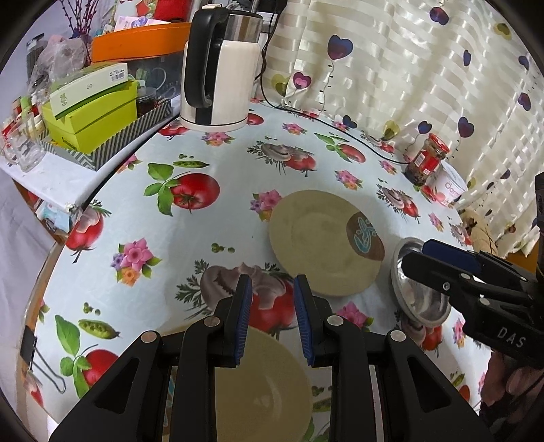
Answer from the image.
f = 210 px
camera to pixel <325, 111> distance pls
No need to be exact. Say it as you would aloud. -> four hundred eighty-three millimetres
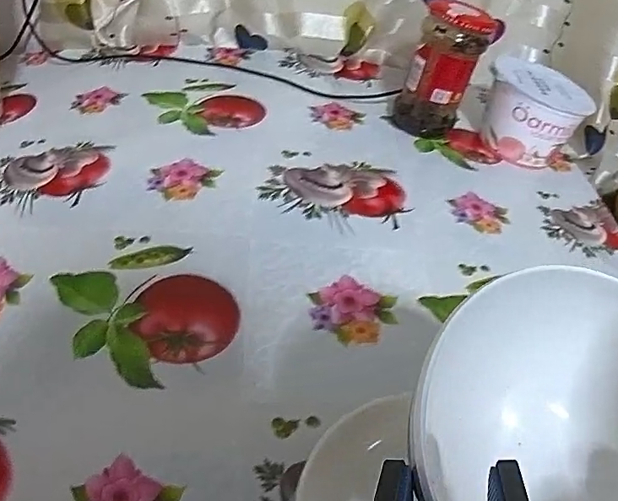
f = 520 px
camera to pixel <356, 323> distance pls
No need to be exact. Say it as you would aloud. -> three hundred seventeen millimetres
